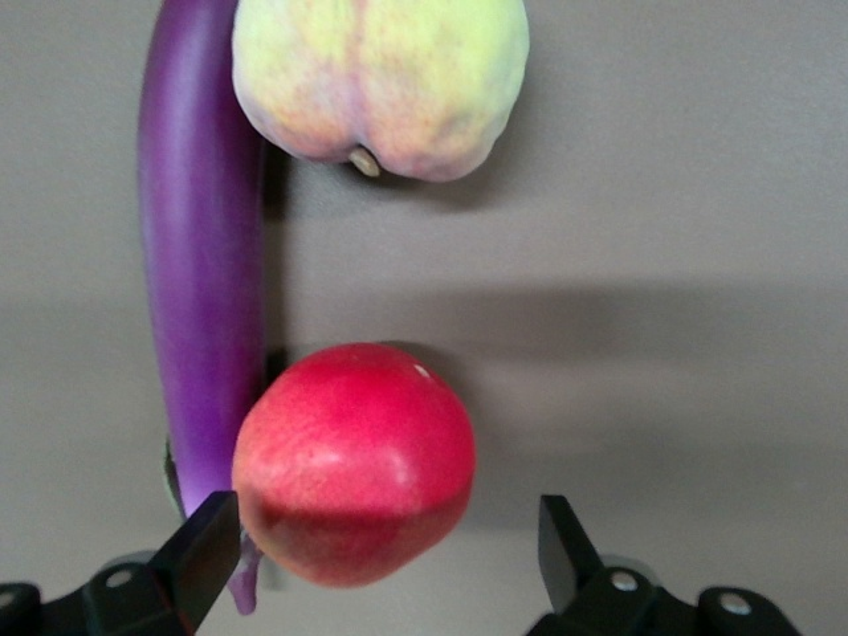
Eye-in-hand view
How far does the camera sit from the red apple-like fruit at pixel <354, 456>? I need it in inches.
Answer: 5.8 in.
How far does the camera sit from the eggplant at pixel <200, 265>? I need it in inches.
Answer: 6.6 in.
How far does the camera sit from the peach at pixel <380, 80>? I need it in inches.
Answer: 4.7 in.
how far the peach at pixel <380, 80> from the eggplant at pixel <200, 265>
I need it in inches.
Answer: 3.5 in.
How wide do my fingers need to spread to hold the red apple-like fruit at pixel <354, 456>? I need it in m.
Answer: 0.078 m.
